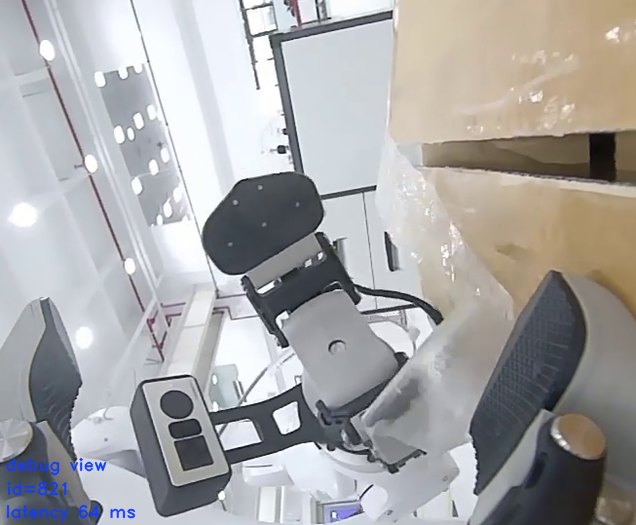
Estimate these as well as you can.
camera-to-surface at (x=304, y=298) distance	245 mm
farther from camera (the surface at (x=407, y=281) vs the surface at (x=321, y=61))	The surface at (x=407, y=281)
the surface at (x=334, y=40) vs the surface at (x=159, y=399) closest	The surface at (x=159, y=399)
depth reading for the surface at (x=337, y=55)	963 mm
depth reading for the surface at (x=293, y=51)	949 mm
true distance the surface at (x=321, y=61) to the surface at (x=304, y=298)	835 mm
